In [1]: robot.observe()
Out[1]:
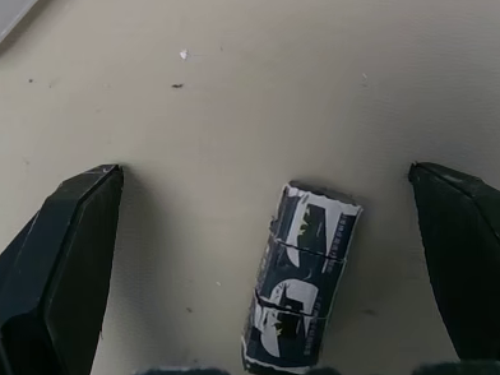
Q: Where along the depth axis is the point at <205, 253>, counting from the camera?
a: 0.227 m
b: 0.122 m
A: b
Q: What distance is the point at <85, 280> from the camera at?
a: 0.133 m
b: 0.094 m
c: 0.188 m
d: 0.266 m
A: b
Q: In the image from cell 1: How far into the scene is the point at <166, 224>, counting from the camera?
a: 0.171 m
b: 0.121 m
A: b
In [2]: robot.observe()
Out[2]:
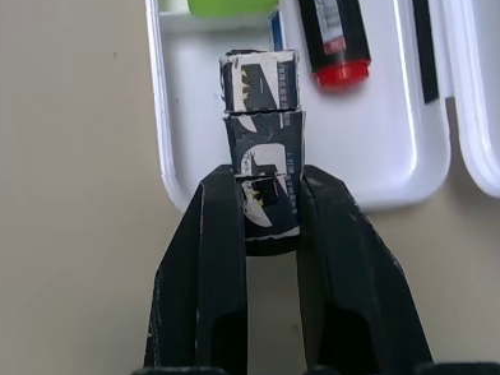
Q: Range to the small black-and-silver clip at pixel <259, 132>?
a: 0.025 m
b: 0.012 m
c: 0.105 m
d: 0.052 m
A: c
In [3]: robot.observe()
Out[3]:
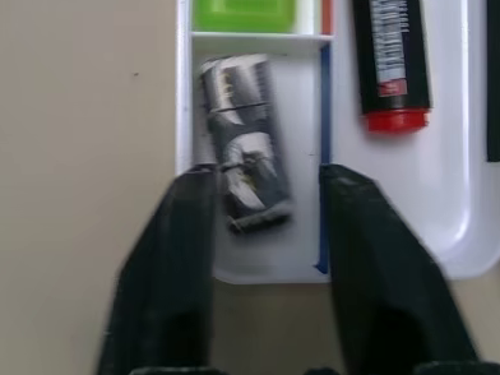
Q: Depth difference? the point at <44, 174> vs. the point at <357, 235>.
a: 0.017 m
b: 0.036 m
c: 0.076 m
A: b
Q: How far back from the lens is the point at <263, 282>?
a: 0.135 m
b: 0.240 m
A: a
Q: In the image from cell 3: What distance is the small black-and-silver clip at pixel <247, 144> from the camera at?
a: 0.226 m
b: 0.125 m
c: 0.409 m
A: b
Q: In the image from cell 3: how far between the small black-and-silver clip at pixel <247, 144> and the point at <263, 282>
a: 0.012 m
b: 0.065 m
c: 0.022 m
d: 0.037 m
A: d
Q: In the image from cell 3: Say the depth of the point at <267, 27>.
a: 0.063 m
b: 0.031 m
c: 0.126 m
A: c
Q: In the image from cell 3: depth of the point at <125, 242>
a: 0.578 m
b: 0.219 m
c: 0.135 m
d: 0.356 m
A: c
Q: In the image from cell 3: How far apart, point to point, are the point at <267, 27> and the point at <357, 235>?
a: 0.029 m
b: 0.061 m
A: b
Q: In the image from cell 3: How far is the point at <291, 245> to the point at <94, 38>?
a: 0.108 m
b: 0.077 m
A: b
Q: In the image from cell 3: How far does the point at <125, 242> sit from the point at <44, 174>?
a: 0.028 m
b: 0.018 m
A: a
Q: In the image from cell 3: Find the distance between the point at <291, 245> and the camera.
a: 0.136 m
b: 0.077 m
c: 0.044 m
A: a
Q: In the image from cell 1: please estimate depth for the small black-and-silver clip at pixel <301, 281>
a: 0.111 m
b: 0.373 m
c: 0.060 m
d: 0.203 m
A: a
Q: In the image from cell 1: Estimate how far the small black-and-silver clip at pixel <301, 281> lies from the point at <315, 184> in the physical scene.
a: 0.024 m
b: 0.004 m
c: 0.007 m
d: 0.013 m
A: a
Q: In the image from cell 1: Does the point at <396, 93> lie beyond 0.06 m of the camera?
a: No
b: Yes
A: b
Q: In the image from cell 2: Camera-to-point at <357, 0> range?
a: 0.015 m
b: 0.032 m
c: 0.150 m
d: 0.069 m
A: c
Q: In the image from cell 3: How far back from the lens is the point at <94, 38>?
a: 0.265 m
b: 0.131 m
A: b
